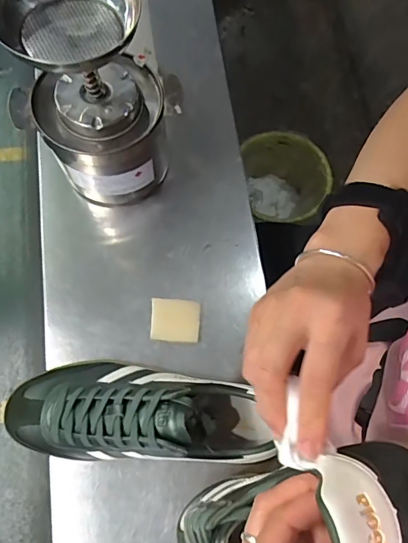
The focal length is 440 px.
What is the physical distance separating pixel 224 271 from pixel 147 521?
299mm

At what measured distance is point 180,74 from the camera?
0.704m

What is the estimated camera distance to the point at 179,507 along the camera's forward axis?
1.529 ft

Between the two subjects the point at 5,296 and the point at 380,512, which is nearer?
the point at 380,512

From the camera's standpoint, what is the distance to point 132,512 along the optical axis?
466mm

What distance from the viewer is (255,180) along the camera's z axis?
4.658 ft

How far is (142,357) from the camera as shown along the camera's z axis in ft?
1.734

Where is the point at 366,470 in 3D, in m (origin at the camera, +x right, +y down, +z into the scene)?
(0.089, 0.109, 0.228)

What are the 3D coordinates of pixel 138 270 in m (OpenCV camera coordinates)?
(-0.081, 0.001, 0.566)

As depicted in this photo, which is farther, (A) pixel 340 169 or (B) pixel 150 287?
(A) pixel 340 169

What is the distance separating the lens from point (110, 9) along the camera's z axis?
0.442 meters

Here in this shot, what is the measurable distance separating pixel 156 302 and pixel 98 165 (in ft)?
0.555

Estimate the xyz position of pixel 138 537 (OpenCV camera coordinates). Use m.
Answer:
(-0.069, 0.283, 0.458)

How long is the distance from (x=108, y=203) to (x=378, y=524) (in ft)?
1.616

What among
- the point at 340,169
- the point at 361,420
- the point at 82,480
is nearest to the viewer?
the point at 361,420

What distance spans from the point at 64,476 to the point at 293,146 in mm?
1144

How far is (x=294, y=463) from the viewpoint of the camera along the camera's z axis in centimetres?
25.2

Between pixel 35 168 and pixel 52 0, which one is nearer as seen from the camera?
pixel 52 0

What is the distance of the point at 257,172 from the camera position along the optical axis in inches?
57.40

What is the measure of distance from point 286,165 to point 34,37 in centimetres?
108.1

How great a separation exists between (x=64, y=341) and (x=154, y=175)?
234 mm

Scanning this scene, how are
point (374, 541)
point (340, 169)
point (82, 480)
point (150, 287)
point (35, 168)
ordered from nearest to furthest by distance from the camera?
1. point (374, 541)
2. point (82, 480)
3. point (150, 287)
4. point (35, 168)
5. point (340, 169)

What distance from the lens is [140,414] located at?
0.414 metres
